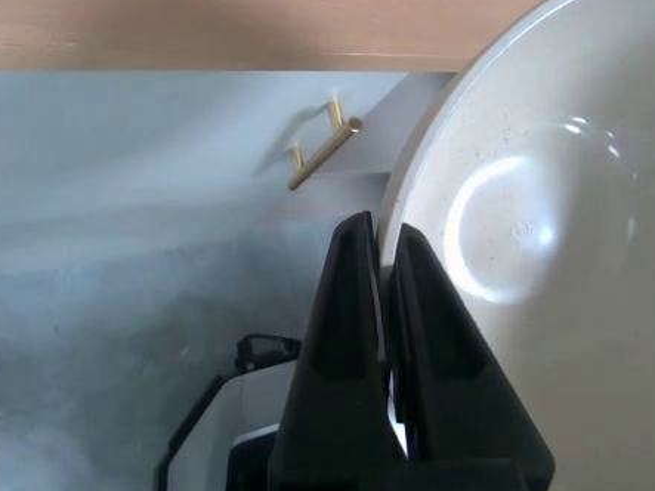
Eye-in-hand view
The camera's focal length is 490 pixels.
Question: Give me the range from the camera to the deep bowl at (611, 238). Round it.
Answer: The depth is 17 centimeters.

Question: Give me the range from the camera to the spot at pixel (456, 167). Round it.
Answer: The depth is 15 centimeters.

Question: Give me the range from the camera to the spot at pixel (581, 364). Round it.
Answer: The depth is 17 centimeters.

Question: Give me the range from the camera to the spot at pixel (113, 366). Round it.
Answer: The depth is 85 centimeters.

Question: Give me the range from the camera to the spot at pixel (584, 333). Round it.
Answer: The depth is 17 centimeters.

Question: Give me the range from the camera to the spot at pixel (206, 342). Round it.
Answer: The depth is 91 centimeters.

